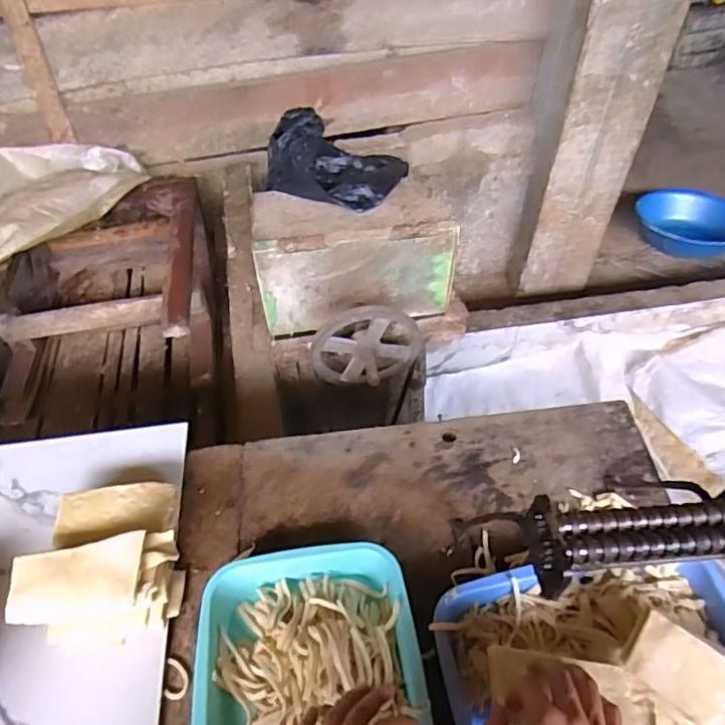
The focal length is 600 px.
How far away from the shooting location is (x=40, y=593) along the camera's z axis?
1.978 feet

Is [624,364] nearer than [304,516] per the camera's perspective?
No

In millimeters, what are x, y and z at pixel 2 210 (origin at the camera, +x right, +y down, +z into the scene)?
(-826, -349, 1370)

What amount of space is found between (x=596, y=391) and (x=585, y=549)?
1.491 m

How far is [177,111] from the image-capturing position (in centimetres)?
158.4

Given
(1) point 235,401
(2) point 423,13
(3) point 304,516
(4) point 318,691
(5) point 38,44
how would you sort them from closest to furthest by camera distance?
(4) point 318,691
(3) point 304,516
(1) point 235,401
(5) point 38,44
(2) point 423,13

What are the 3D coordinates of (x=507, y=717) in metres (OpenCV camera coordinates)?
(0.128, 0.314, 0.528)

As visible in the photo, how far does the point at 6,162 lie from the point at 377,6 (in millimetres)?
1037

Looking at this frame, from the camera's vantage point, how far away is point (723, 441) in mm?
1671

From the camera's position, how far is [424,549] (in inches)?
27.76

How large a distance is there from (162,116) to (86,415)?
0.815 metres

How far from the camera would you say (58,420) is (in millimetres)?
1306

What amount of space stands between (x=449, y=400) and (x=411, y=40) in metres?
1.012

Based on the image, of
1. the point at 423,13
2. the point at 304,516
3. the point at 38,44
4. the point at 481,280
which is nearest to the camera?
the point at 304,516

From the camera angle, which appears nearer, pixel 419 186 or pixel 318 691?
pixel 318 691

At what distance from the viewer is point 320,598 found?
0.653 m

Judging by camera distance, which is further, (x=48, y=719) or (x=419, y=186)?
(x=419, y=186)

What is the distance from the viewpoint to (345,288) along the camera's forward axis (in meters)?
1.083

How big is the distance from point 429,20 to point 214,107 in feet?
2.010

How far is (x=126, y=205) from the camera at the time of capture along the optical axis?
1.468 m

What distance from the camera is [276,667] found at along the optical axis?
0.606 m

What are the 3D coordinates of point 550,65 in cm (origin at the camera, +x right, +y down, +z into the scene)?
(52.4, -82.6, 166.2)

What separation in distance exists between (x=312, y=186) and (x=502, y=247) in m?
1.220
